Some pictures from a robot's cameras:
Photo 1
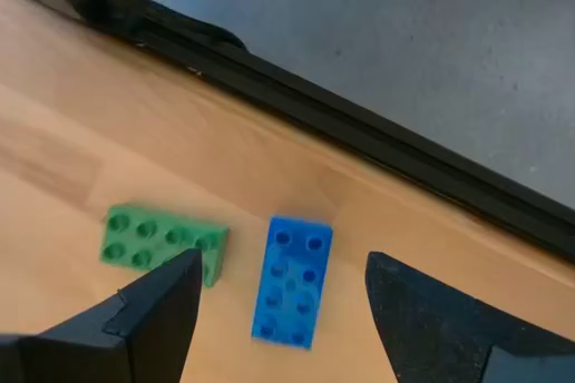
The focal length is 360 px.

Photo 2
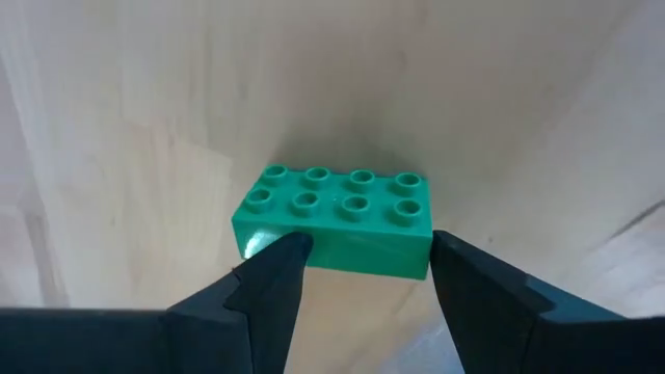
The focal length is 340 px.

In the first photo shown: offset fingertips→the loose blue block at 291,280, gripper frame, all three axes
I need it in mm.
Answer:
right 11 mm, down 52 mm, forward 76 mm
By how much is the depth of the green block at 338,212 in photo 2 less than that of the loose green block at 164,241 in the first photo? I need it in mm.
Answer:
106 mm
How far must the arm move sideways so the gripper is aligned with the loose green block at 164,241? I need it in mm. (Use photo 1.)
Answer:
left 63 mm
